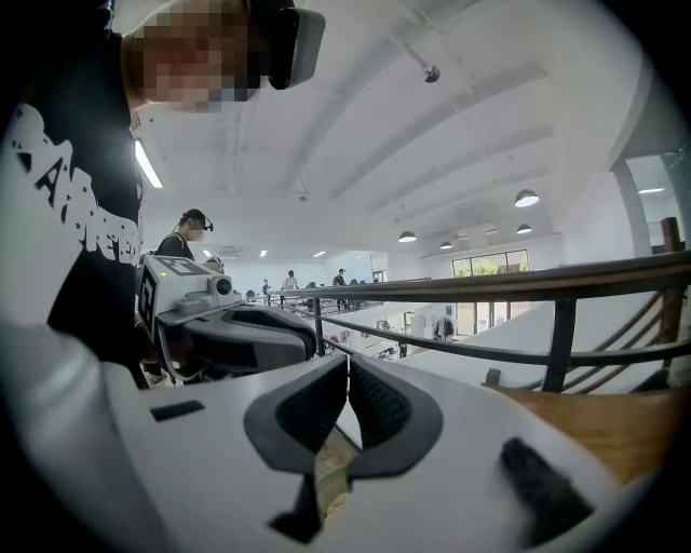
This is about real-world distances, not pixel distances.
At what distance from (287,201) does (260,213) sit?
2.666 ft

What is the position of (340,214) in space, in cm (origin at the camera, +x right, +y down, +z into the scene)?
(-30.9, -201.9, 502.0)

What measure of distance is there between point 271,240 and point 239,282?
2625 millimetres

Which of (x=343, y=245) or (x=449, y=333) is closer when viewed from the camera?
(x=343, y=245)

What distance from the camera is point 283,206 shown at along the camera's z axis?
414.6 cm

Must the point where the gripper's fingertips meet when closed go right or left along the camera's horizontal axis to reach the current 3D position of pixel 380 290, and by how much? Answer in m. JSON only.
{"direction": "right", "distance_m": 0.137}

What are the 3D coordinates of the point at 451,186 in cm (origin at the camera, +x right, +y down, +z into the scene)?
(284.5, -256.2, 380.9)

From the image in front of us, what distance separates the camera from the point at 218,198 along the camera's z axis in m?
3.21

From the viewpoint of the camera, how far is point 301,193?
13.410ft

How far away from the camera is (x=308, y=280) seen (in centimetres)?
637.0

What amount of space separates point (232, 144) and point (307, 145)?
4.393 ft

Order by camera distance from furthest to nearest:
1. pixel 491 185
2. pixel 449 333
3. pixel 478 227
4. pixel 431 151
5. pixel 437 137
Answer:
pixel 449 333
pixel 478 227
pixel 491 185
pixel 431 151
pixel 437 137

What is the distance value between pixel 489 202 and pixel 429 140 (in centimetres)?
339.3

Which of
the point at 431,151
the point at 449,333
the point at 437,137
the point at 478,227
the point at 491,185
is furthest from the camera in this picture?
the point at 449,333

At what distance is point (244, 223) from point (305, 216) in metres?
1.69

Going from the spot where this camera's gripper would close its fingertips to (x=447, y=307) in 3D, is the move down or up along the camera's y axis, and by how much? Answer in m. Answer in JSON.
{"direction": "down", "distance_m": 1.474}

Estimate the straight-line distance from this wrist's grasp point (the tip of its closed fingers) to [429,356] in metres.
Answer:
2.57

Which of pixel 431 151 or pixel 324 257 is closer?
pixel 431 151

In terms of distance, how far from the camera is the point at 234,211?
138.56 inches

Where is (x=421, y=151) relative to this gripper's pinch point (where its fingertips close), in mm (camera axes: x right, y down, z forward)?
(1545, -2772, 2748)

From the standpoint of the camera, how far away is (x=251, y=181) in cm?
320.7

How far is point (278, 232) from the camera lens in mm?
4264

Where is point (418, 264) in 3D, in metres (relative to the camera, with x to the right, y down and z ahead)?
(2.876, -0.570, 6.610)

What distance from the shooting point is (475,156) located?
2.67 m

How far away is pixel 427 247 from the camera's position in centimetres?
655.9

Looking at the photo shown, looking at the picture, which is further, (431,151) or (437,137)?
(431,151)

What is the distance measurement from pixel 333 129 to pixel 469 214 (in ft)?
17.62
